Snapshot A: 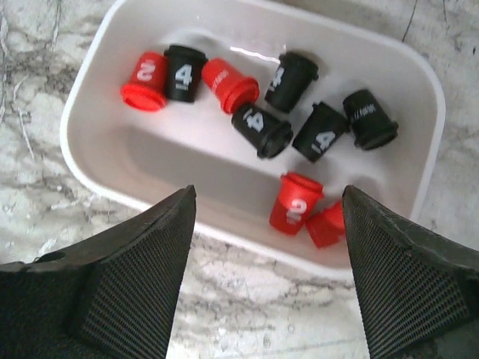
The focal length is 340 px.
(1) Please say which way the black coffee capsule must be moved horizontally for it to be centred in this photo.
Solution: left
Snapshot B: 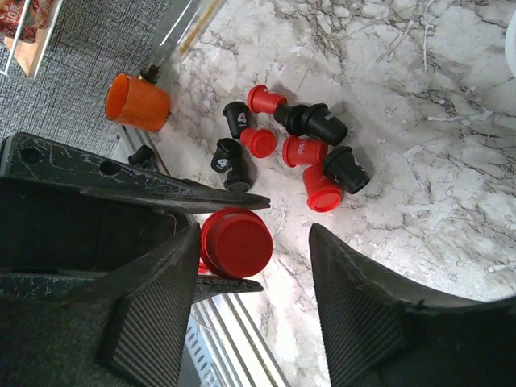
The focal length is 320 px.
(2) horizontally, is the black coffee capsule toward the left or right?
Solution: right
